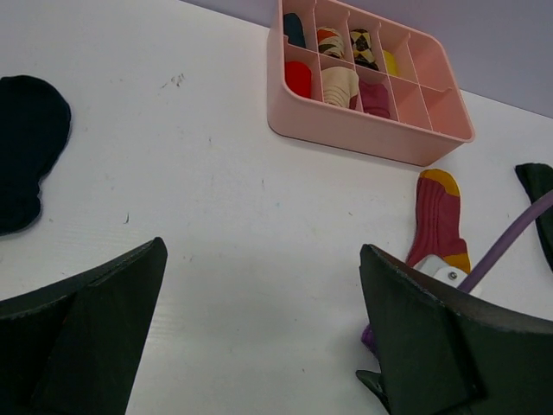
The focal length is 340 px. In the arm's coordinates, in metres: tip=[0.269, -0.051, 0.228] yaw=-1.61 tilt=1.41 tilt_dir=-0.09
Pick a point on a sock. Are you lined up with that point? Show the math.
Sock: pixel (35, 114)
Going straight down, the gripper lands at: (193, 331)
Gap right in the picture: about -0.198 m
Gap up in the picture: about 0.203 m
Picture right, in the arm's axes = (cos(yaw), sin(yaw)) = (cos(-1.61), sin(-1.61)) = (-0.039, -0.999)
Picture up, in the arm's axes = (-sin(yaw), cos(yaw)) = (0.999, -0.039)
Move = gap right * picture right + gap up * picture up = -0.198 * (-0.039, -0.999) + 0.203 * (0.999, -0.039) = (0.211, 0.190) m
Target = tip + move = (0.269, -0.051) + (0.211, 0.190) = (0.480, 0.139) m
Length of the move = sqrt(0.211^2 + 0.190^2) = 0.284 m
Lined up (within 0.02 m)? 0.284 >= 0.02, so no
